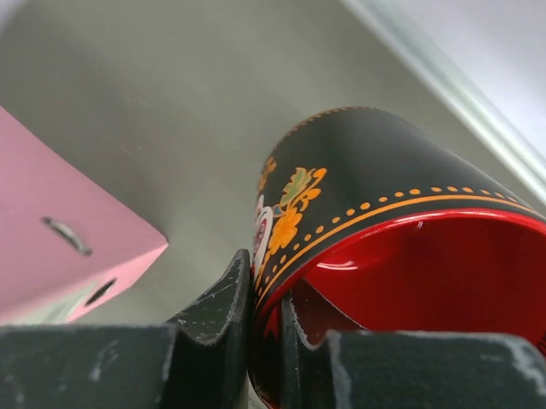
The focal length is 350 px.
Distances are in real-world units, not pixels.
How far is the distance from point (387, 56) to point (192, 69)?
182 millimetres

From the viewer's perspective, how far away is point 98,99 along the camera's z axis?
342 mm

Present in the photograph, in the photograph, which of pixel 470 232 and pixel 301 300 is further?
pixel 470 232

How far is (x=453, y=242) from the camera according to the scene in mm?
151

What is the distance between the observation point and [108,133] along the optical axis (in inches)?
13.53

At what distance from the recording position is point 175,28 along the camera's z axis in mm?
330

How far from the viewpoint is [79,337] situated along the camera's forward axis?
33 millimetres

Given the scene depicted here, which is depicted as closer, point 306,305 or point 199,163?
point 306,305

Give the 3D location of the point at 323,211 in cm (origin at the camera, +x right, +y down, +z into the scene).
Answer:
(1.4, 0.2, 9.7)

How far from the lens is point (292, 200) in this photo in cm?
11.2

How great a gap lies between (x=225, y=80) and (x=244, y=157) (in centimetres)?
7.4

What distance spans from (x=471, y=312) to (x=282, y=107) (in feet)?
0.80

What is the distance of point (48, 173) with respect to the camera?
29.9cm

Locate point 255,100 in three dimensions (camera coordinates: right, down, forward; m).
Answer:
(-0.016, -0.098, 0.330)

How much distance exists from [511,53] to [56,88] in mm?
423

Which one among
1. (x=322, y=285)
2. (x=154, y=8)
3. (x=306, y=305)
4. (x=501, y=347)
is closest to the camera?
(x=501, y=347)

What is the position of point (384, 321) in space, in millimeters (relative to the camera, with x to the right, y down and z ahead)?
(51, 54, 158)

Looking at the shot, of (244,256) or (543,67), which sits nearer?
(244,256)

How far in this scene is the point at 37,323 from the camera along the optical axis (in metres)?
0.19

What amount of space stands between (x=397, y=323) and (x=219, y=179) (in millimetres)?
226

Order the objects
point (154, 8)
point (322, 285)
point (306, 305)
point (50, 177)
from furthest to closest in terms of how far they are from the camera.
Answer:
point (154, 8) > point (50, 177) > point (322, 285) > point (306, 305)

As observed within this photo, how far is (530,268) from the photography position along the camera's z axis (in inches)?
4.59

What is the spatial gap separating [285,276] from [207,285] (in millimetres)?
274
